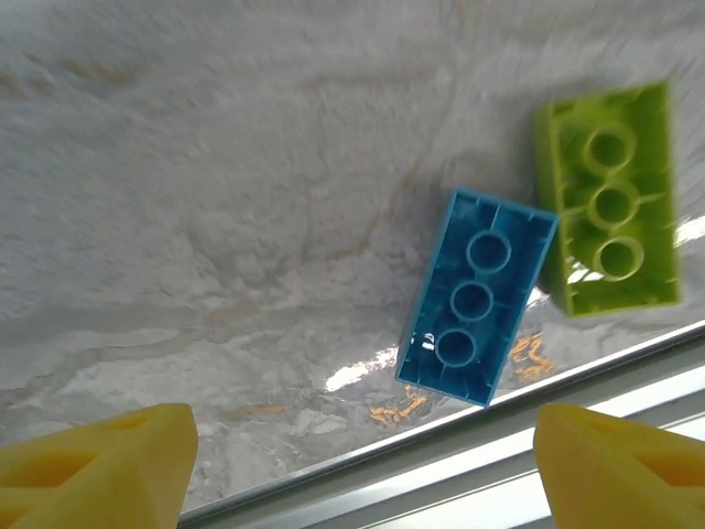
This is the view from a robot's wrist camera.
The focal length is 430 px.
**To tow the light blue brick @ (476,291) toward the nearer side edge of the picture, do you pull it left?**
no

**Tearing strips off a print of this image starting at its top, which of the metal rail @ (463,441) or the light blue brick @ (476,291) is torn away first?**
the light blue brick

**If each half of the frame held a separate inventory, which half's inventory, right or left, would be missing the light blue brick @ (476,291)?**
left

**In pixel coordinates where y counts downward from the top row, which of the light blue brick @ (476,291) or the lime green brick @ (608,198) has the larger y value?**
the light blue brick

**If a scanner bar swept this photo starting at its right side, which would it pass over sooner, the lime green brick @ (608,198) or the metal rail @ (463,441)?**
the lime green brick

**In a mirrored, selfie-style preview of this shot, which way from the lime green brick @ (608,198) is the metal rail @ (463,441): left or right?**
right

